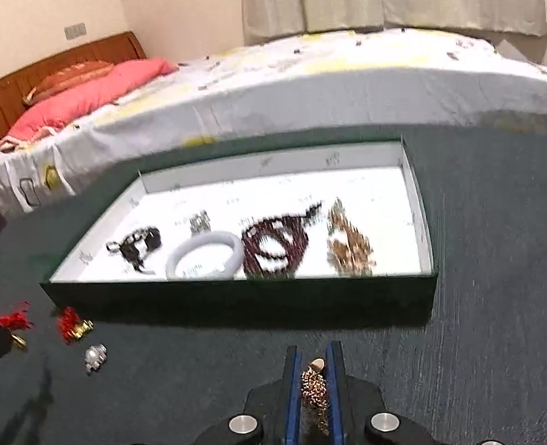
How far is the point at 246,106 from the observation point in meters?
0.624

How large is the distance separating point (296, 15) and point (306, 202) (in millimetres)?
1810

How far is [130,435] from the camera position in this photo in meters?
0.165

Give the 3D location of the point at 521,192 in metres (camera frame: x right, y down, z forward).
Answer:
(0.238, -0.038, 0.276)

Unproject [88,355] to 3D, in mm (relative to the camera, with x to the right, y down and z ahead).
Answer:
(-140, 91, 218)

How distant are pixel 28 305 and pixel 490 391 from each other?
0.424 m

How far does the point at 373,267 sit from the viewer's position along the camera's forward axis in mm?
232

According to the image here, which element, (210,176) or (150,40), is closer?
(210,176)

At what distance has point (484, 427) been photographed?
0.404 ft

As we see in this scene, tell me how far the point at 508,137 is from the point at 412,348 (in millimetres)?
408

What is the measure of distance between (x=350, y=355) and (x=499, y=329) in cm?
9.2

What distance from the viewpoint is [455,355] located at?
16.2 centimetres

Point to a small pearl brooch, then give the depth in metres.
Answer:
[95,356], 0.217 metres

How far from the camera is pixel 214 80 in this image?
2.803 feet

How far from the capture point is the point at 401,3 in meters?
1.486

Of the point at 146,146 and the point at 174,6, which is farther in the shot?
the point at 174,6

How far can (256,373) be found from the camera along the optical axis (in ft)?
0.613

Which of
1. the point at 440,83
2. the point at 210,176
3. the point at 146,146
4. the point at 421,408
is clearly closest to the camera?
the point at 421,408

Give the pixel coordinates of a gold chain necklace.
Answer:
(314, 387)
